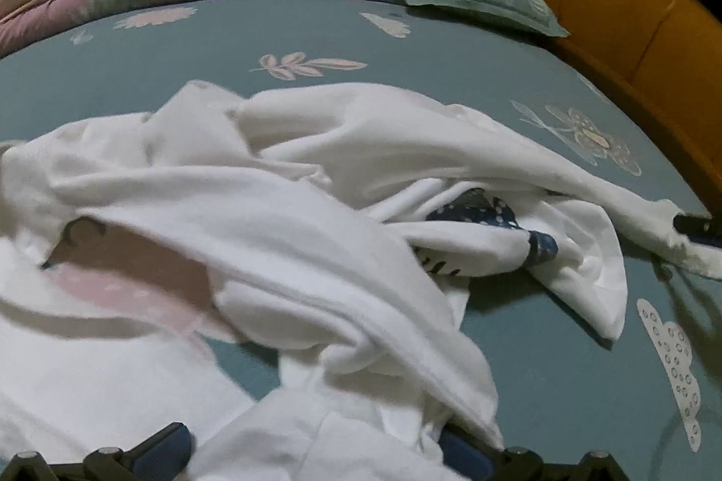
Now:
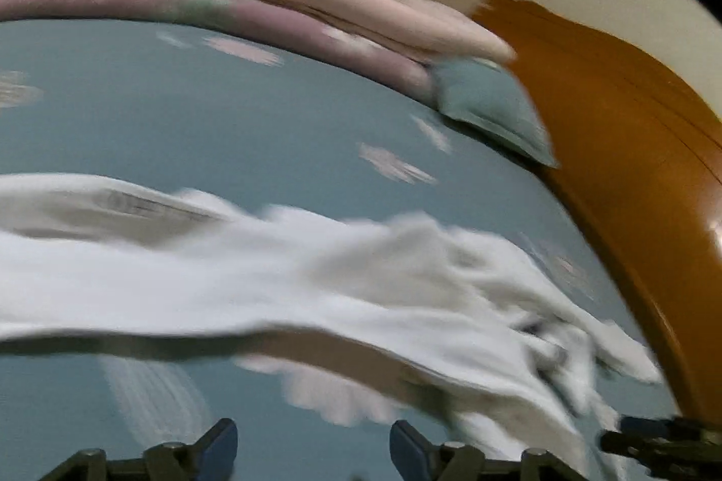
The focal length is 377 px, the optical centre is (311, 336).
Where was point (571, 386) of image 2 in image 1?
[587, 295]
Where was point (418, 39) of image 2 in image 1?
out of view
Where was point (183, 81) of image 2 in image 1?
[67, 76]
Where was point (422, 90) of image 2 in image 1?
out of view
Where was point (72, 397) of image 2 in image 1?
out of view
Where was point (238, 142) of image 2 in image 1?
[89, 114]
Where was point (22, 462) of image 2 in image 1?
out of view
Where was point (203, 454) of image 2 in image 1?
on the gripper
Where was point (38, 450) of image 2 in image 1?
out of view
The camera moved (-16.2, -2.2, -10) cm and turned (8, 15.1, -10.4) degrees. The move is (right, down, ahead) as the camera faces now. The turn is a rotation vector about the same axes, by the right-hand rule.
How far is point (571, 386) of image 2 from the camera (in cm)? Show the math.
Match in image 1: (587, 295)
Lens distortion: too large to triangulate
Depth ≈ 32.6 cm
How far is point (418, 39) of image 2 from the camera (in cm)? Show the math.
Match in image 1: out of view, so can't triangulate
Depth ≈ 68.1 cm
